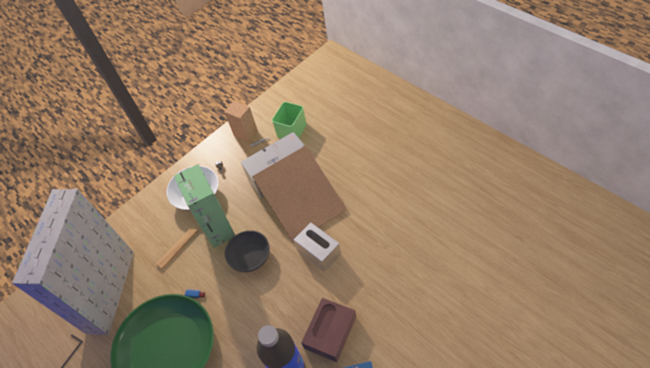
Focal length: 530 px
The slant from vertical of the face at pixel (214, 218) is 0°.
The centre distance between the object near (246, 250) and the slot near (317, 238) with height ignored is 150 millimetres.
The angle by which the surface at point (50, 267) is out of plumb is 1°.
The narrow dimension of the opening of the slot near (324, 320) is 28 millimetres.
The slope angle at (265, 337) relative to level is 0°.
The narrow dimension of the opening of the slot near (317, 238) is 17 millimetres.
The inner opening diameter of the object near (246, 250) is 89 millimetres.
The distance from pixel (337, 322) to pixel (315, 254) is 141 millimetres.
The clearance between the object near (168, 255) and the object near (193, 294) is 82 millimetres.
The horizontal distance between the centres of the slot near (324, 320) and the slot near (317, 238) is 166 millimetres.
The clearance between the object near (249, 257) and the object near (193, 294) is 72 millimetres.
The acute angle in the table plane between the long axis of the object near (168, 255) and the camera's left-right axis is 53°.
